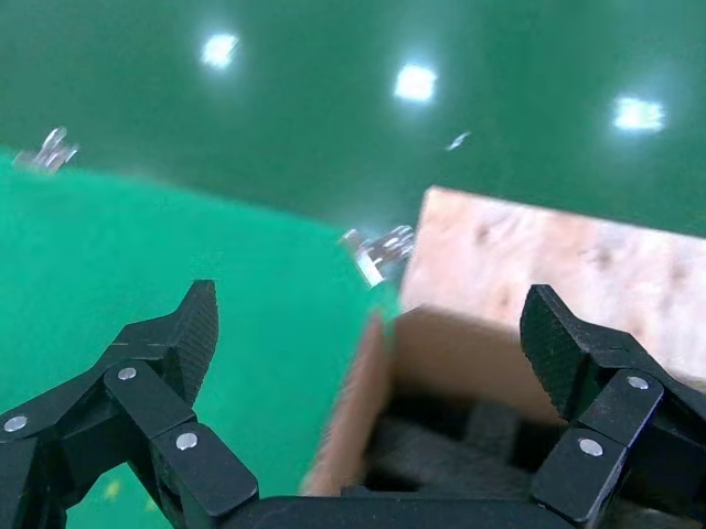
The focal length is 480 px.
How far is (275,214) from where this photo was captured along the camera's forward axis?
0.556 m

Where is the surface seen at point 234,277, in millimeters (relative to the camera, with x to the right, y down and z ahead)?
(-133, 14, 535)

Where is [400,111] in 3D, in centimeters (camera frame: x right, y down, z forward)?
(5.8, -18.6, 58.9)

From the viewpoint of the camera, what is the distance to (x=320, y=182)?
0.572 meters

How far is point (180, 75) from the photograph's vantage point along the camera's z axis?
68.0 cm

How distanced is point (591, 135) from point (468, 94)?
148 mm

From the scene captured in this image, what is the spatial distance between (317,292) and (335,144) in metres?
0.191

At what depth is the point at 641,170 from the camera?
523mm

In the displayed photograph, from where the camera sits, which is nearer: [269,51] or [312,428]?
[312,428]

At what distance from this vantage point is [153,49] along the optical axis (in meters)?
0.713

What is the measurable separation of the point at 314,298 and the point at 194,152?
0.267 metres

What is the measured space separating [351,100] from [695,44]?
0.404 metres

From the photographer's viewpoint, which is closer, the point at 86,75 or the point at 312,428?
the point at 312,428

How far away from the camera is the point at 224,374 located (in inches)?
19.54

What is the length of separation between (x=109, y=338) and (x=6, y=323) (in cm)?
14.0

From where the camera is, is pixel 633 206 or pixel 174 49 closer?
pixel 633 206

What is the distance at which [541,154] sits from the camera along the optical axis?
1.787ft

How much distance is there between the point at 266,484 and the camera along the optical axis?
1.459 feet

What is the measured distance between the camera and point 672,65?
558 mm

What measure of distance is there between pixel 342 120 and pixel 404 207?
0.476ft

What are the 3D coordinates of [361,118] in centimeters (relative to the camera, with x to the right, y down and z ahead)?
(1.0, -18.0, 59.5)
